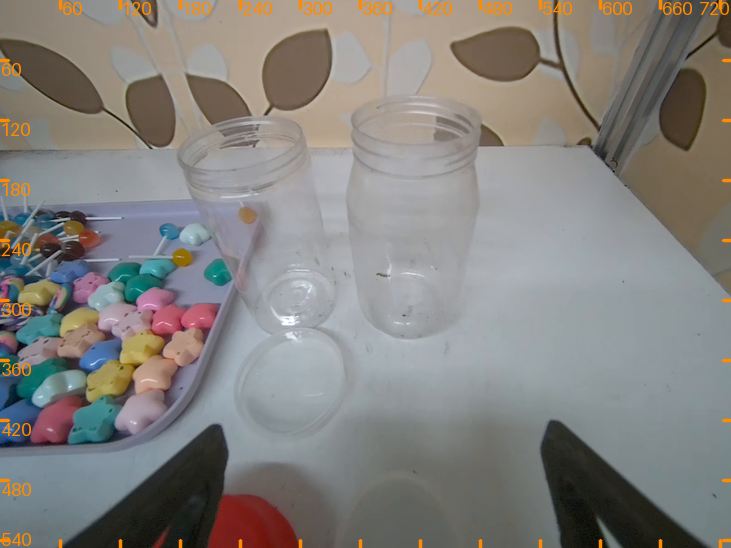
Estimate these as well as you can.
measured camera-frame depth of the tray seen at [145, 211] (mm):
338
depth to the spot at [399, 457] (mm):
165
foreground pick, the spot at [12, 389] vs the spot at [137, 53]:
spot at [12, 389]
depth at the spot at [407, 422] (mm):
178
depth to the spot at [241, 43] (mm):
390
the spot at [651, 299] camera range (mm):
224
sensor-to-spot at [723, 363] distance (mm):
186
